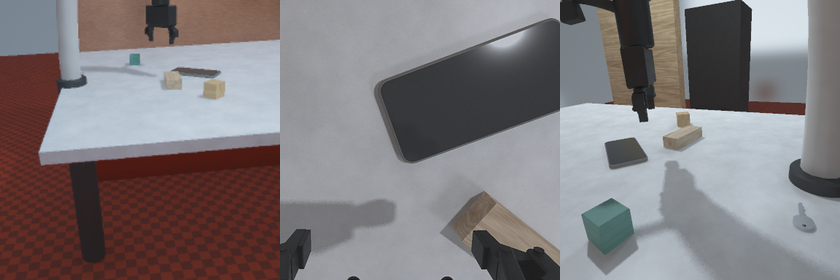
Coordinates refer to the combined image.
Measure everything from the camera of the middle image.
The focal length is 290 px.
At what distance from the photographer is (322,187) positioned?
243mm

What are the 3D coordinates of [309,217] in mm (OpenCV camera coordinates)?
(-97, 69, 247)

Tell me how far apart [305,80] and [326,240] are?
14.2cm

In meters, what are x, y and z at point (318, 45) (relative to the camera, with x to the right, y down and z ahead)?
(-0.079, -0.074, 0.218)

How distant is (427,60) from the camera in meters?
0.235

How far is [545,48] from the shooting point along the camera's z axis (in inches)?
9.45

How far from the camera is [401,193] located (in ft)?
0.839

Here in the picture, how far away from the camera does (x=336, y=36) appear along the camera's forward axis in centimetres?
21.9

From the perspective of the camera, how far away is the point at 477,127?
0.804 ft

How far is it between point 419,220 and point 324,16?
188 millimetres

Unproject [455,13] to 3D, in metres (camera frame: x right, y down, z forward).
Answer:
(0.027, -0.098, 0.231)

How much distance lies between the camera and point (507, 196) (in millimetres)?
272

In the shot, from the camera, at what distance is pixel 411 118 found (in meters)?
0.234

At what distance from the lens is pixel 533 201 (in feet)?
0.910
